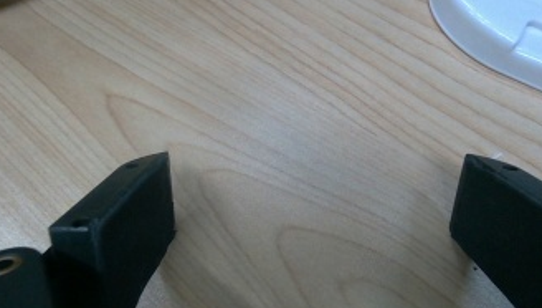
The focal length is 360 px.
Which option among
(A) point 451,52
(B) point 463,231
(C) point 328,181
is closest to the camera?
(B) point 463,231

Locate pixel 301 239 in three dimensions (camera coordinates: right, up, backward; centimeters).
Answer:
(0.9, -2.4, -9.9)

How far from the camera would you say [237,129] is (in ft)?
0.383

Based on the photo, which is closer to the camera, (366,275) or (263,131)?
(366,275)

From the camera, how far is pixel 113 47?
13.6cm

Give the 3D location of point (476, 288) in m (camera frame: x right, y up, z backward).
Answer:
(0.054, -0.035, -0.092)

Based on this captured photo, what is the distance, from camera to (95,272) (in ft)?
0.195

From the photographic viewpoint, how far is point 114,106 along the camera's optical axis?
4.82 inches

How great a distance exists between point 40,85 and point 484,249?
0.145m

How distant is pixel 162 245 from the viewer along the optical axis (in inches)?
3.30

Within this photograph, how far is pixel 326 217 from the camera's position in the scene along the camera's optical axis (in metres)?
0.102

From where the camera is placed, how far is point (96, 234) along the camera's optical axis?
0.190 ft

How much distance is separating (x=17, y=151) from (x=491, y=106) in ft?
0.512

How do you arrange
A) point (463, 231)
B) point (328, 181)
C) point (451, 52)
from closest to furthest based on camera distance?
1. point (463, 231)
2. point (328, 181)
3. point (451, 52)

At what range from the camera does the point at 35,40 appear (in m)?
0.138

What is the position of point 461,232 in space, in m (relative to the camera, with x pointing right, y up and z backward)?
(0.050, -0.020, -0.091)

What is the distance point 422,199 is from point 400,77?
0.046 metres

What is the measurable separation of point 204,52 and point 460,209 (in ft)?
0.326

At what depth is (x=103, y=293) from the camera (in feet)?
0.198

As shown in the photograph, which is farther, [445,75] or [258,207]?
[445,75]

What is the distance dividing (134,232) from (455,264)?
0.082 meters

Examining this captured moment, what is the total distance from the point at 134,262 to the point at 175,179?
4.2cm

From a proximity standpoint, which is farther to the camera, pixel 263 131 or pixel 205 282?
pixel 263 131
